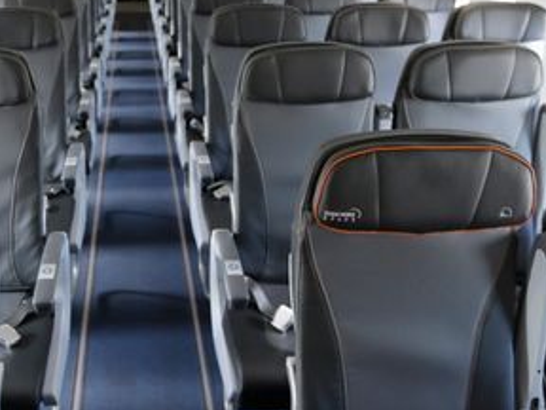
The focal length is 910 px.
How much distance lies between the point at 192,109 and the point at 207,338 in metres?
2.36

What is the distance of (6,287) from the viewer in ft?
13.2

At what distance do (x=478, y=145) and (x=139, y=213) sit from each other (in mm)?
4707

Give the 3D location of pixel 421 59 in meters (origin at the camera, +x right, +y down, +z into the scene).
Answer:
(0.63, -0.62, 3.99)

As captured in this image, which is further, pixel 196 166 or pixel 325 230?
pixel 196 166

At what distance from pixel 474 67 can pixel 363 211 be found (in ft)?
6.27

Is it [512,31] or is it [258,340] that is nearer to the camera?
[258,340]

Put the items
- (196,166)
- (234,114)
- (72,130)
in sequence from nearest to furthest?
(234,114)
(196,166)
(72,130)

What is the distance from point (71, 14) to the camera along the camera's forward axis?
7562 millimetres

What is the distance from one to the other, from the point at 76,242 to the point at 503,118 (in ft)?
7.02

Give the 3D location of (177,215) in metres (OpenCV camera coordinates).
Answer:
(-0.71, 0.08, 6.76)

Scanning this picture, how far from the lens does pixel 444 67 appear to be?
400 centimetres

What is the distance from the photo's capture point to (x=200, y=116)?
6.70 m

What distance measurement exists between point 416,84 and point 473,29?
1.70 meters

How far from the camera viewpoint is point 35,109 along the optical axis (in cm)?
387

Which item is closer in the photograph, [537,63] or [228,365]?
[228,365]

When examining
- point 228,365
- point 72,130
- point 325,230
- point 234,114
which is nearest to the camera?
point 325,230

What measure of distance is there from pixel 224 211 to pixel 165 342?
75 cm

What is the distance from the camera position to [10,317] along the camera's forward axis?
3.49 metres

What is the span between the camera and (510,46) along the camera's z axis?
4075 mm

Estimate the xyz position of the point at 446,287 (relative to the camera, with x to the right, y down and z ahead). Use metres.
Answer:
(0.43, 0.21, 2.40)

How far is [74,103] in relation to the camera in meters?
6.95

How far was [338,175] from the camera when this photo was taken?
7.42ft
